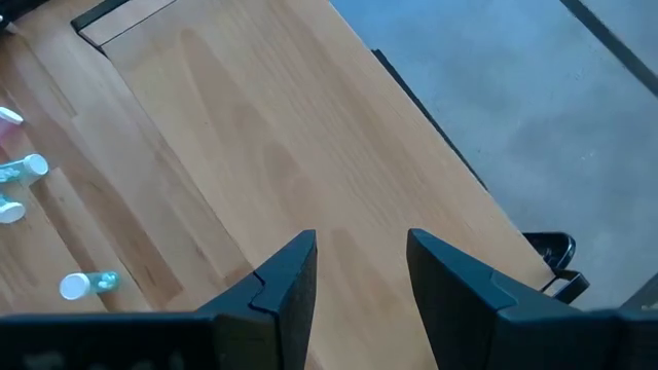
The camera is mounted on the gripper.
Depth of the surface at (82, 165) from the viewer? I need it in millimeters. 431 mm from the camera.
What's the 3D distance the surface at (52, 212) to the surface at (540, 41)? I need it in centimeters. Roughly 170.5 cm.
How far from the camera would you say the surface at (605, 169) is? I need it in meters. Approximately 1.313 m.
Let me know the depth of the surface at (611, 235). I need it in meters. About 1.265 m from the camera.
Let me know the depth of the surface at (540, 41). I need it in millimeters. 1406 mm or so.
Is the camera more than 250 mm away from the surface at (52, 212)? yes
